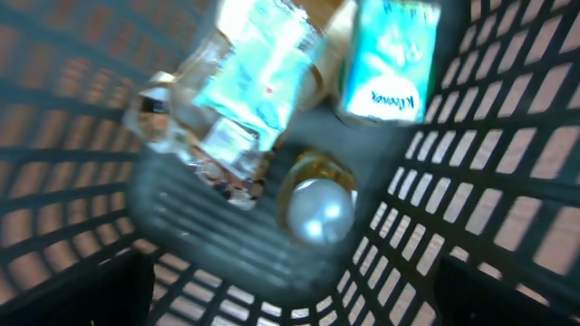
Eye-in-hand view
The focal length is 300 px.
**Question:** Needed: the hand-frame displacement taking the fingertips to the Kleenex tissue pack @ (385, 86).
A. left: 2 in, down: 1 in, forward: 4 in
B. left: 2 in, up: 1 in, forward: 4 in
C. right: 2 in, up: 1 in, forward: 4 in
D. right: 2 in, down: 1 in, forward: 4 in
**Answer:** C. right: 2 in, up: 1 in, forward: 4 in

